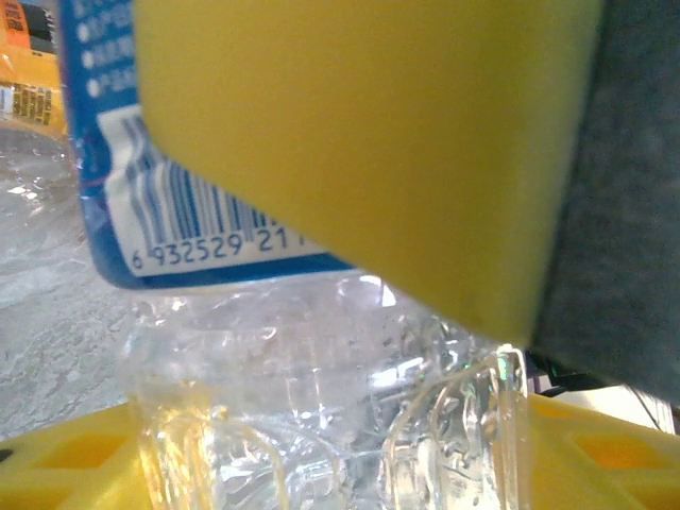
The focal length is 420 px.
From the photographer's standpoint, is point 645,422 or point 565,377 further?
point 645,422

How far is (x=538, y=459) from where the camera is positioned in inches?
2.75

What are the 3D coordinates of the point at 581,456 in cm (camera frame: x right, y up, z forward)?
(3.5, -3.0, 6.2)

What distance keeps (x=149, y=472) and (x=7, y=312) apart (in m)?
0.166

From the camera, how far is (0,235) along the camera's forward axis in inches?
7.53

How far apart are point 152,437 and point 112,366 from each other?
0.158 metres

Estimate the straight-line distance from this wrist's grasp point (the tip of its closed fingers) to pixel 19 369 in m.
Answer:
0.166

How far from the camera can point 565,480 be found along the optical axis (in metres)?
0.061

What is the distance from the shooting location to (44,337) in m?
0.188

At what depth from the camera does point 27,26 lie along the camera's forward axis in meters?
0.175

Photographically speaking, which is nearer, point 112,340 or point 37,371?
point 37,371

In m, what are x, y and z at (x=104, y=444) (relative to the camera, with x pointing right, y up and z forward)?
(-0.041, -0.032, 0.070)

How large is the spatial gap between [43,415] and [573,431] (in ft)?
0.669

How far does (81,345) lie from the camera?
19.7 centimetres

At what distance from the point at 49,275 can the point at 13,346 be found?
36 millimetres

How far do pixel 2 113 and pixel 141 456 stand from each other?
18.8cm

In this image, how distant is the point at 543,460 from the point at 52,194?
0.795 ft

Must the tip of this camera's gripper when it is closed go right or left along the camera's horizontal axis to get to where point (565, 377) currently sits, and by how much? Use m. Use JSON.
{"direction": "right", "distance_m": 0.189}

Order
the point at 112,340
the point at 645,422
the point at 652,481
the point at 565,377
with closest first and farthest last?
the point at 652,481 → the point at 112,340 → the point at 565,377 → the point at 645,422

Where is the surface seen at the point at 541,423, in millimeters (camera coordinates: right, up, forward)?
(34, -29, 72)

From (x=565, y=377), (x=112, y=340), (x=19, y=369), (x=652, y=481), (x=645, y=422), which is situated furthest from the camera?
(x=645, y=422)

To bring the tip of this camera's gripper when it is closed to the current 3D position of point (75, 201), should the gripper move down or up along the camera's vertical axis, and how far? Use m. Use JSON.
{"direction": "up", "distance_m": 0.064}

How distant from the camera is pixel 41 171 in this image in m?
0.213

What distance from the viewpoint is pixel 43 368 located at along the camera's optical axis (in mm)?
183

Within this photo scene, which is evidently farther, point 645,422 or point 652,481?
point 645,422

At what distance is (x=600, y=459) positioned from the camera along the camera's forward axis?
0.068m

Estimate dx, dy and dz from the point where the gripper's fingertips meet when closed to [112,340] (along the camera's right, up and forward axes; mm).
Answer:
(-118, -7, 114)
